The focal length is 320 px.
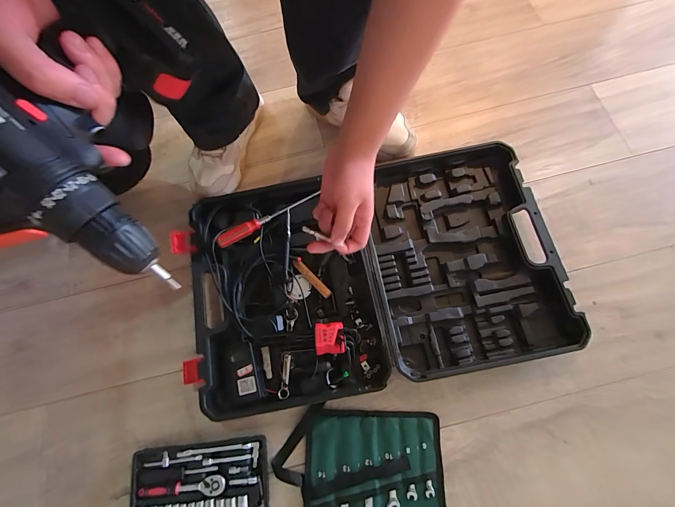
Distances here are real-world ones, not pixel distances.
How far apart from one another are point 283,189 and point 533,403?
24.14 inches

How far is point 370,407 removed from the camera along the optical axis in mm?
565

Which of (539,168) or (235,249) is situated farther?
(539,168)

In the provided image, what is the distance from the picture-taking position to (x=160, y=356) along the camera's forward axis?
0.61m

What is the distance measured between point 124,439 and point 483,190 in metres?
0.84

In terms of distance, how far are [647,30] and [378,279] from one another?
45.23 inches

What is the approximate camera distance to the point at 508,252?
62.2 centimetres

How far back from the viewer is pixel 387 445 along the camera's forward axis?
543mm

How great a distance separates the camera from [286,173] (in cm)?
71.7

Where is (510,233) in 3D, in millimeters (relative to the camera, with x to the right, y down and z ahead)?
(336, -39, 619)

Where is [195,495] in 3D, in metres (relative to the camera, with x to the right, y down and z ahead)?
(-0.235, 0.399, 0.528)

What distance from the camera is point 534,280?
600mm

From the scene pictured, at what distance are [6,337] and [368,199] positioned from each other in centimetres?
75.5

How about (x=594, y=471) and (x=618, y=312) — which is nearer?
(x=594, y=471)

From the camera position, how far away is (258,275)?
0.60 m

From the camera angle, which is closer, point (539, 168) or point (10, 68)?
point (10, 68)

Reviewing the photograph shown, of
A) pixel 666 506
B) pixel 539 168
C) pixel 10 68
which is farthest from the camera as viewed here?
pixel 539 168

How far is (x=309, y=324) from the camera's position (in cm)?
58.0

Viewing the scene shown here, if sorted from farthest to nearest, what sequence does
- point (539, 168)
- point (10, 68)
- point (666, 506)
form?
point (539, 168) → point (666, 506) → point (10, 68)

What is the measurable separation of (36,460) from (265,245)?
1.759 feet

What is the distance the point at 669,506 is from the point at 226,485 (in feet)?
2.37

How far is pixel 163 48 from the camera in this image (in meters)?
0.28

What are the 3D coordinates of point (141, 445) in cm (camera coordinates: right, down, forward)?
(-34.3, 33.5, 55.9)
